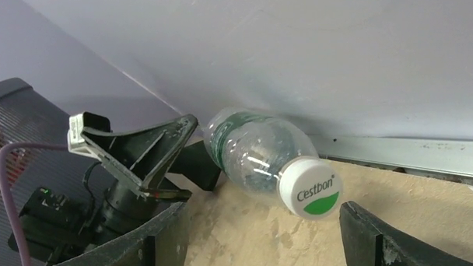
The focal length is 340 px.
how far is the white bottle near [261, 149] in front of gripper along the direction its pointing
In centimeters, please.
5.9 cm
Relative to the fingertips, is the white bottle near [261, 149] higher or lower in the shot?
Higher
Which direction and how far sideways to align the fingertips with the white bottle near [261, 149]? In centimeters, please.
Left 0.3 cm
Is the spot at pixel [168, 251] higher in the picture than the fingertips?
No
